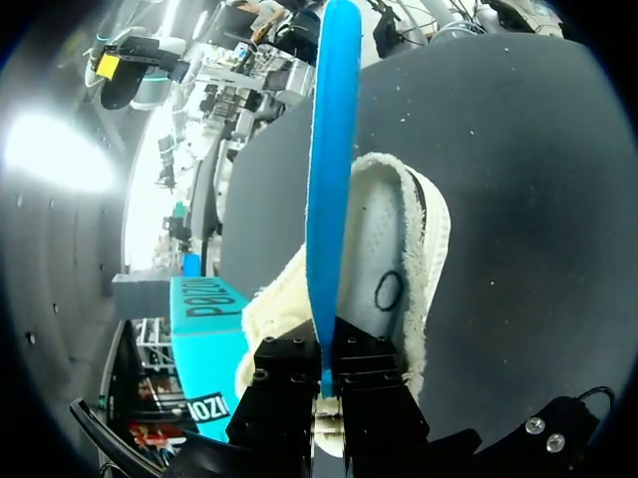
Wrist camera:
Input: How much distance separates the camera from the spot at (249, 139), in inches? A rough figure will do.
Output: 105 inches
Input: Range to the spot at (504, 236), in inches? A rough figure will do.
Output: 4 inches
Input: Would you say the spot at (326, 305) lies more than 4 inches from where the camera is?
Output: nope
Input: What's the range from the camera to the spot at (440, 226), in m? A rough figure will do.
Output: 0.12 meters
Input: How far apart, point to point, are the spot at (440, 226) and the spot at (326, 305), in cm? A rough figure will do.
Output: 9 centimeters
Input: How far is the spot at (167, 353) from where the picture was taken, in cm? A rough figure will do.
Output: 287 centimeters
